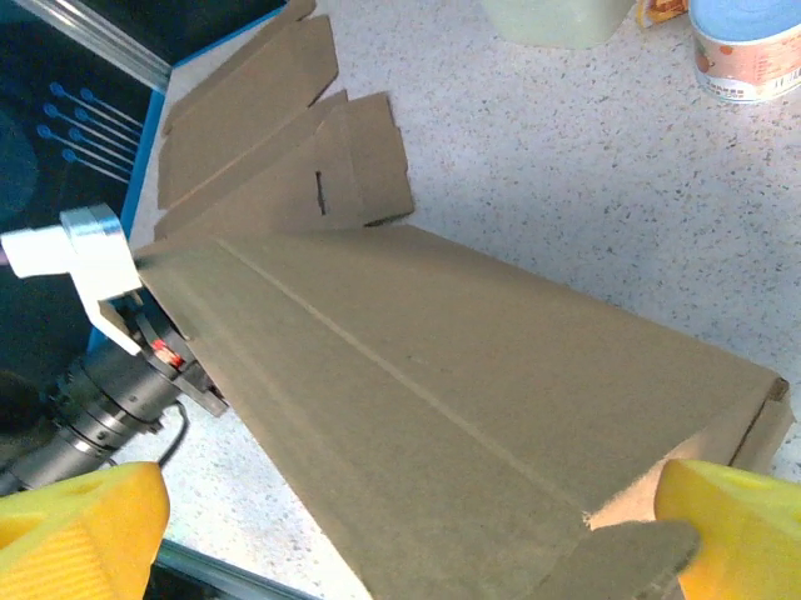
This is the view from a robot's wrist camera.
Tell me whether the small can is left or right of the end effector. Right
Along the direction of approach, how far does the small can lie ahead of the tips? Approx. 26.4 centimetres
